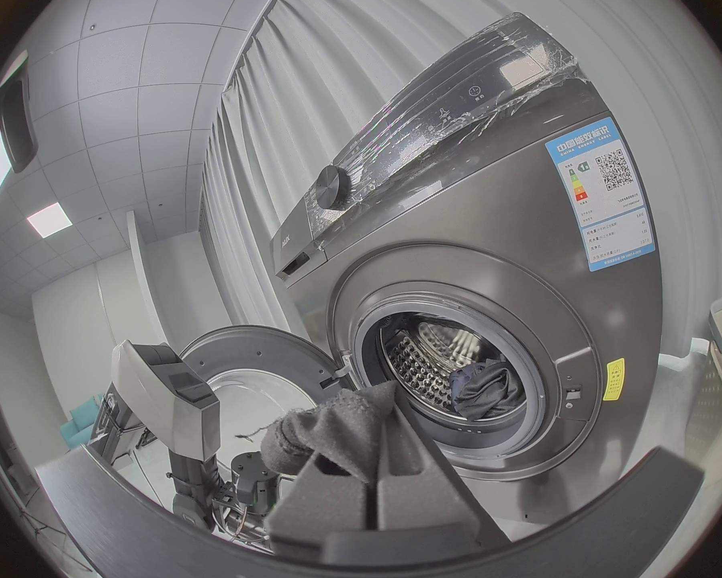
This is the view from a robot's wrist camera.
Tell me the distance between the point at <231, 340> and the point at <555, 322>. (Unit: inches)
19.6 inches
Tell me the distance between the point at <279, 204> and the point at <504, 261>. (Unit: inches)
53.3 inches
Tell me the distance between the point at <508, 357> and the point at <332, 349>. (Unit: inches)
13.5 inches
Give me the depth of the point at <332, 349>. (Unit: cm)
44.4 centimeters
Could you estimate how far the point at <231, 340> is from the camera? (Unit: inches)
14.5 inches
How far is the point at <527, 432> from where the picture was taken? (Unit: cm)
19.7 centimeters
